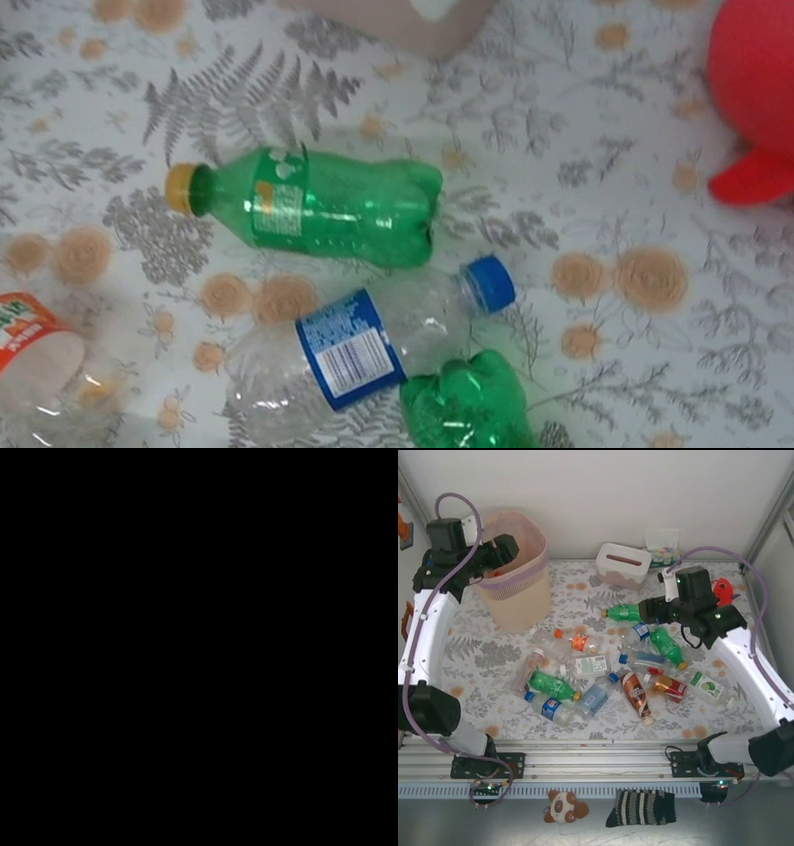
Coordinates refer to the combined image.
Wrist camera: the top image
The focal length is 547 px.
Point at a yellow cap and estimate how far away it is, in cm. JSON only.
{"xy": [179, 189], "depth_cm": 31.8}
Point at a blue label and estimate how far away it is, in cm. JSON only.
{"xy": [365, 348], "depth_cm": 26.9}
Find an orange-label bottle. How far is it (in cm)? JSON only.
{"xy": [12, 348], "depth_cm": 29.2}
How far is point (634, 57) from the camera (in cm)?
34.7
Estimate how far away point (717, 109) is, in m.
0.332
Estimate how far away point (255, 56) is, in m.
0.385
